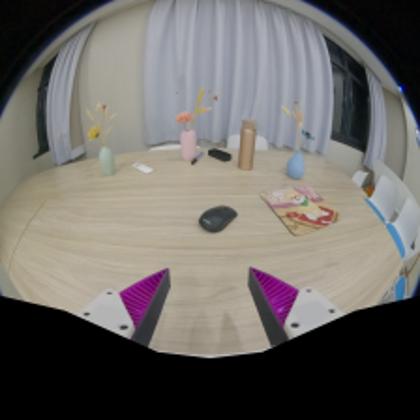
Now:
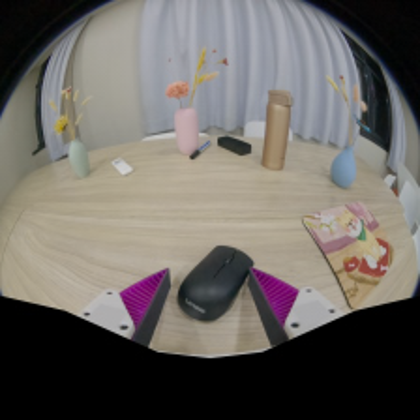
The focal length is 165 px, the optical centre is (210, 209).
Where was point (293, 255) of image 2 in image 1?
[253, 209]
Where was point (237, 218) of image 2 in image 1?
[222, 193]
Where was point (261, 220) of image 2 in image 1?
[236, 194]
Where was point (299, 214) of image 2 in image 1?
[258, 192]
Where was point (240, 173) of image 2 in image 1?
[224, 172]
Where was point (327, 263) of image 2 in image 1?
[274, 212]
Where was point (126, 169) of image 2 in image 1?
[148, 170]
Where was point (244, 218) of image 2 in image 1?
[226, 193]
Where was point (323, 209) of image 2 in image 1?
[275, 189]
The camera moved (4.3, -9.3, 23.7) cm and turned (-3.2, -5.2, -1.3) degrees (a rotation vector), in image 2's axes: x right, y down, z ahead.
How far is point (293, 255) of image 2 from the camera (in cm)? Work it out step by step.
In image 1: (253, 209)
Lens distortion: too large to triangulate
Depth ≈ 21.7 cm
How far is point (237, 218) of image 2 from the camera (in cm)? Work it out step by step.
In image 1: (222, 193)
Lens distortion: small
With the camera's turn undone = (222, 193) rotated by (3.2, 5.2, 1.3) degrees = (238, 184)
Shift in y = 184 - 218 = -34 px
Pixels from centre = 184 - 209 = -25 px
Depth = (focal length × move down - pixels from centre × move ahead) / shift = (165 × (-9.3) - (-25) × 23.7) / (-34) = (-1534.5 - (-592.5)) / (-34) = -942 / (-34) = 27.7 cm
